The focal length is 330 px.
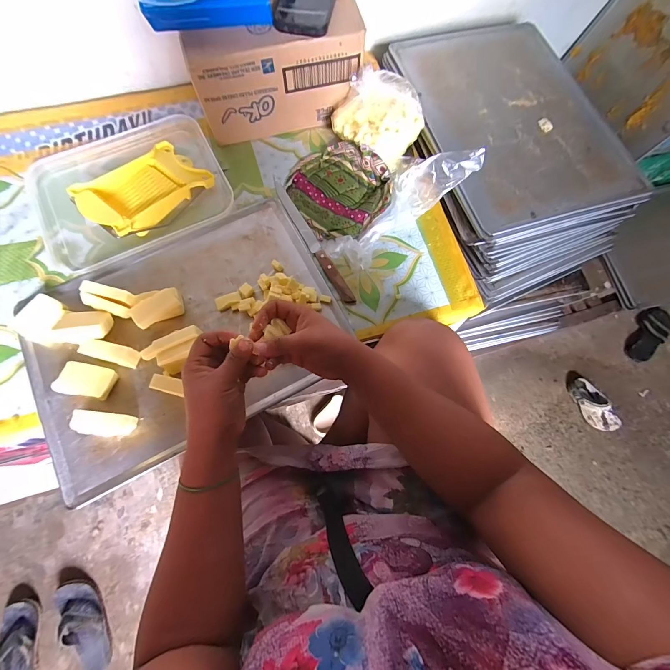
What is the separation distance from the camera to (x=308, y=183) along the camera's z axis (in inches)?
23.05

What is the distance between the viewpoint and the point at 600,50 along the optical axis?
2.664 ft

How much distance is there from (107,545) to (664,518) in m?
1.911

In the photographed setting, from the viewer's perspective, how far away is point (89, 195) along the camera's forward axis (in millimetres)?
515

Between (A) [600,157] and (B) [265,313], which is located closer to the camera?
(B) [265,313]

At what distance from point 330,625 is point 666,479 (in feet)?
4.919

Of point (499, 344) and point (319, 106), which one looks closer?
point (319, 106)

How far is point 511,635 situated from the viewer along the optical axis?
0.222 m

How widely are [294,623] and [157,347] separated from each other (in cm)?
36.6

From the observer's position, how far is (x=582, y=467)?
1.180m

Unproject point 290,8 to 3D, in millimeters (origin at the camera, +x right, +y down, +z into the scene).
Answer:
(-67, -487, 487)

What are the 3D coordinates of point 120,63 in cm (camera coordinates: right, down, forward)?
(-41.1, -52.0, 62.5)

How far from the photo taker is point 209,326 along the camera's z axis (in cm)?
51.8

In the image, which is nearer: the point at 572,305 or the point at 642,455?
the point at 572,305

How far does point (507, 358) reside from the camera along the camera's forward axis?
131.1 centimetres

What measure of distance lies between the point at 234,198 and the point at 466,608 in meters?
0.624

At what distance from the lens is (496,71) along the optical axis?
2.161 ft

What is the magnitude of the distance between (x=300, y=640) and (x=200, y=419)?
20.2 centimetres

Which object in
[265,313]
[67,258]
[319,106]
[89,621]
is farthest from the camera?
[89,621]

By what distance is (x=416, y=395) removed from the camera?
0.368m

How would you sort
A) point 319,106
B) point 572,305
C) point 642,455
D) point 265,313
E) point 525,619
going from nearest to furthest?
point 525,619
point 265,313
point 319,106
point 572,305
point 642,455

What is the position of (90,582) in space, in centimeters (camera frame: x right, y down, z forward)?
(-81.9, 82.8, 109.2)

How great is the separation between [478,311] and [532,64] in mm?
558
